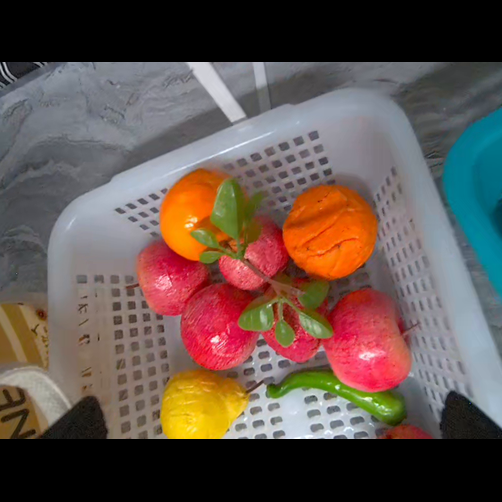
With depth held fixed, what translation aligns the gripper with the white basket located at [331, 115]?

right: 3.8 centimeters, then up: 4.5 centimeters

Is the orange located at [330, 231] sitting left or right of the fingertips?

right

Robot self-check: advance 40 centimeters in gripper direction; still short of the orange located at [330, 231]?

no

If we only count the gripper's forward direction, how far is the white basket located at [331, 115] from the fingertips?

15.6 centimeters

